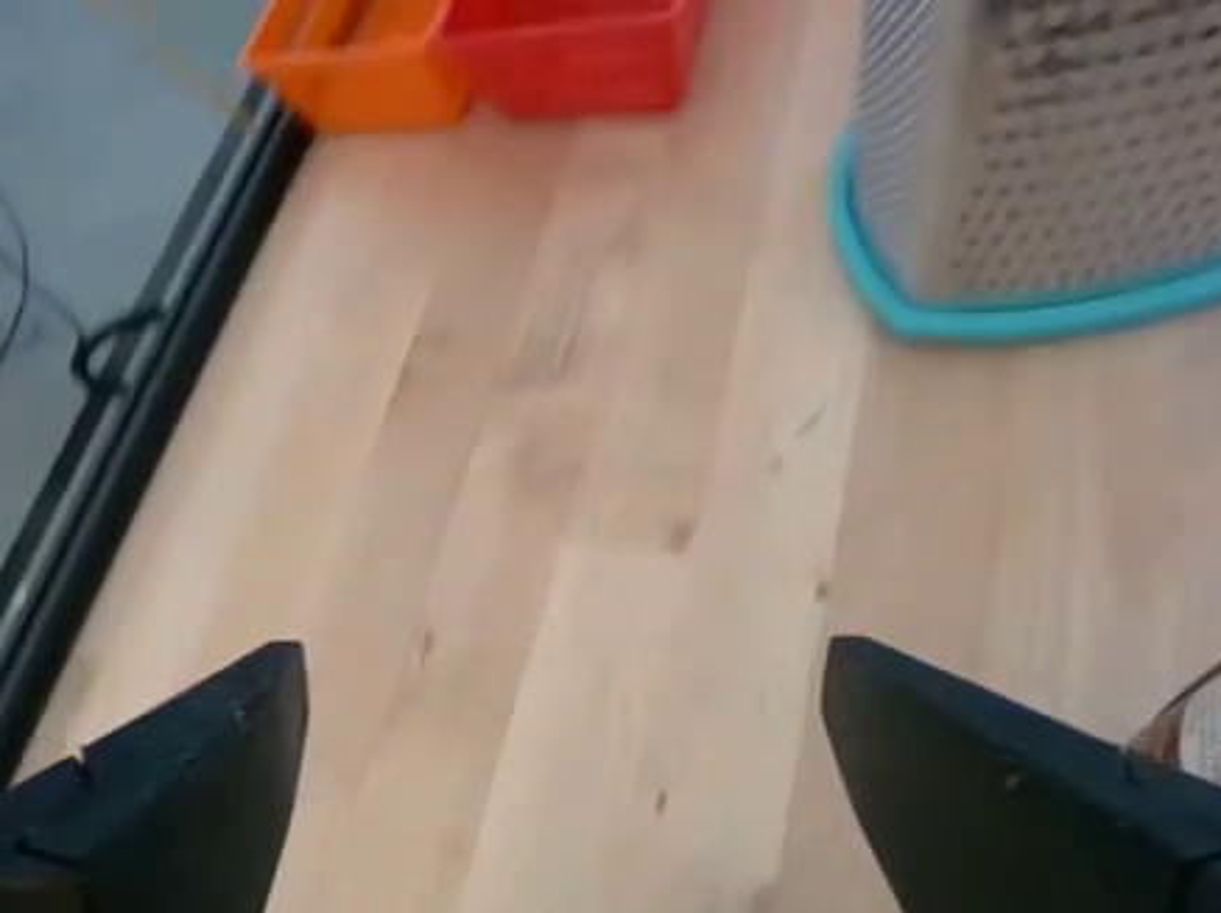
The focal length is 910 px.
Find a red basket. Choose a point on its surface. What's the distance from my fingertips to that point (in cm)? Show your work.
Where the fingertips would meet: pixel (560, 670), depth ≈ 11.0 cm
Red basket: pixel (560, 57), depth ≈ 38.8 cm
Forward = object depth - fingertip depth = 38.8 - 11.0 = 27.8 cm
Right of the fingertips ≈ 2.6 cm
Down from the fingertips ≈ -21.5 cm
Straight-line distance = √(forward² + right² + down²) = √(27.8² + 2.6² + (-21.5)²) = 35.2 cm
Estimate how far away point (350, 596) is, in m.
0.355
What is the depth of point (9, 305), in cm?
203.0
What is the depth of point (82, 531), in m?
0.401
